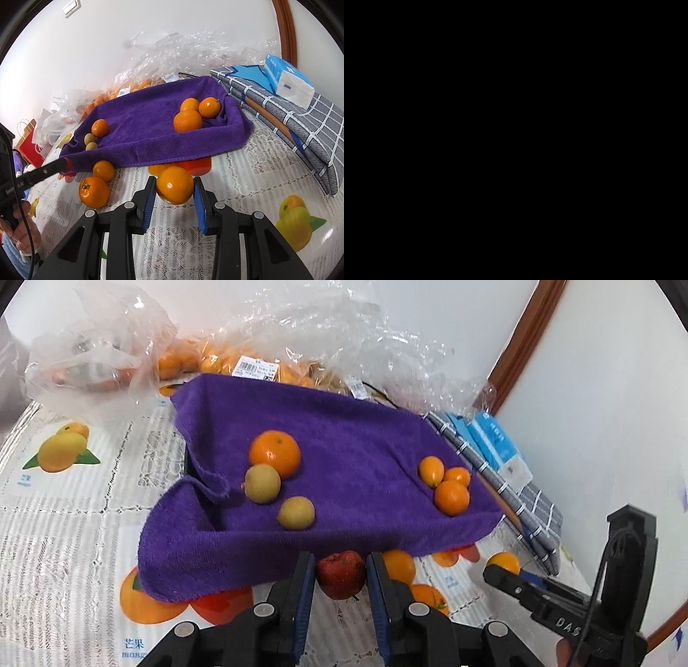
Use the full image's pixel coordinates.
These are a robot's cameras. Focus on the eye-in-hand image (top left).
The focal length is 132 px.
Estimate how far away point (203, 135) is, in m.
0.15
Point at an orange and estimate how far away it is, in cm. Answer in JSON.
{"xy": [174, 186], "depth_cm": 9.7}
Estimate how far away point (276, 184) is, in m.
0.11
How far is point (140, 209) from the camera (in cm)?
7.5
